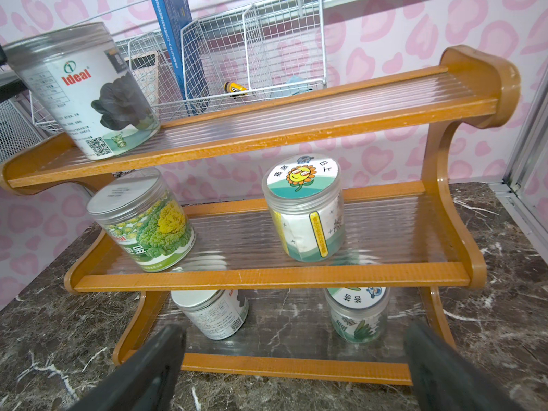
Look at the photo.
As far as I can tell, the spot at (181, 294) is 33.2 cm from the camera.
Measured from the camera, the shelf at (271, 276) is 26.1 cm away.
The spot at (521, 149) is at a depth of 45.0 cm.
Taking depth into account, the shelf at (271, 276) and the spot at (223, 15) are 42.6 cm apart.
The photo places the spot at (521, 220) at a depth of 41.0 cm.
